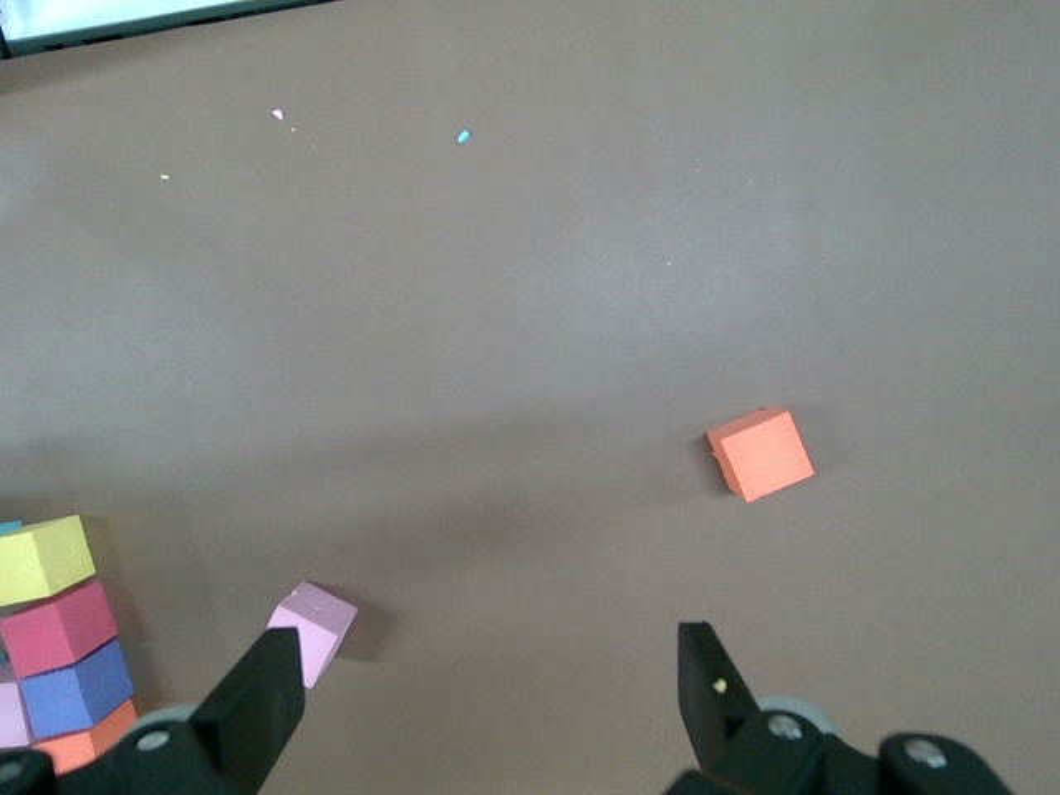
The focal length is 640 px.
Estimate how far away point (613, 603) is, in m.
0.62
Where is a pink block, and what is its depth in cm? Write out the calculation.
Position in the image: (322, 616)
Endpoints: (272, 615), (336, 650)
Span in the image = √((336 - 272)² + (650 - 615)²) = 73 px
Actual span ≈ 6.6 cm
Depth = focal length × actual span / span in the image = 640 × 6.6 / 73 = 57.9 cm
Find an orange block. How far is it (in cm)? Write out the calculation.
Position in the image: (759, 451)
Endpoints: (723, 469), (799, 437)
Span in the image = √((799 - 723)² + (469 - 437)²) = 82 px
Actual span ≈ 6.8 cm
Depth = focal length × actual span / span in the image = 640 × 6.8 / 82 = 53.1 cm
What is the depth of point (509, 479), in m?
0.61
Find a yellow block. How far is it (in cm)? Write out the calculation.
Position in the image: (45, 558)
Endpoints: (33, 526), (49, 595)
Span in the image = √((49 - 33)² + (595 - 526)²) = 71 px
Actual span ≈ 6.6 cm
Depth = focal length × actual span / span in the image = 640 × 6.6 / 71 = 59.5 cm
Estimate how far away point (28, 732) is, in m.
0.60
